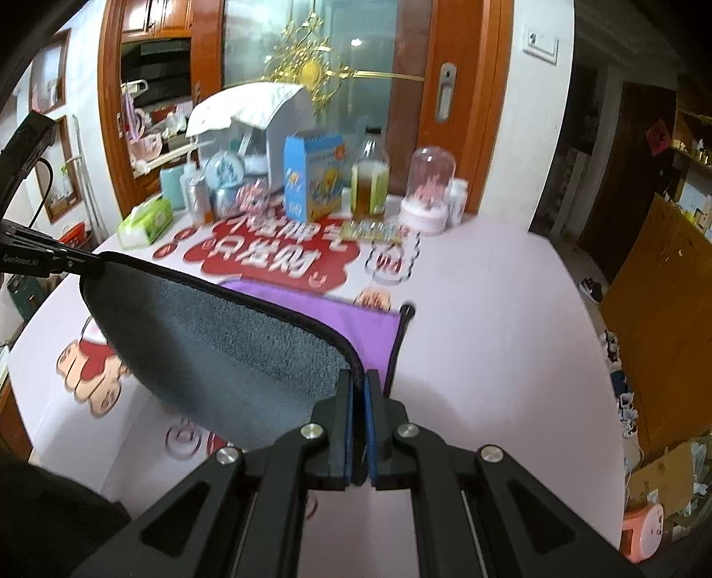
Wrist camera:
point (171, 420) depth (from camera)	226 millimeters
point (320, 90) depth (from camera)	546 millimeters
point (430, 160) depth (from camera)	451 millimeters
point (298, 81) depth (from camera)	533 millimeters
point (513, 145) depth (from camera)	494 millimeters
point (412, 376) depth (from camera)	296 millimeters
